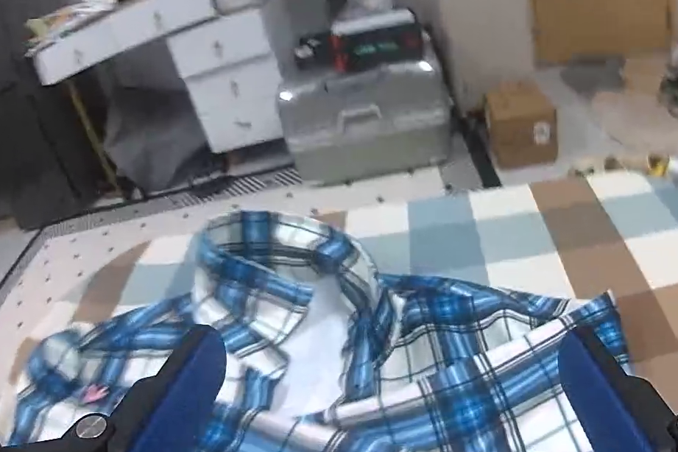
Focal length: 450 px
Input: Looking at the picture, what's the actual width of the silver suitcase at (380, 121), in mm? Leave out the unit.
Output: 289
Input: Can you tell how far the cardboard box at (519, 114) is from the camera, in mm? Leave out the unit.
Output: 1160
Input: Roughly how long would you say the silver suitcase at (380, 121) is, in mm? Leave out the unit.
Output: 469
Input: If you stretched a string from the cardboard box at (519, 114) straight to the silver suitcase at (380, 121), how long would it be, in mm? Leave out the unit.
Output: 376
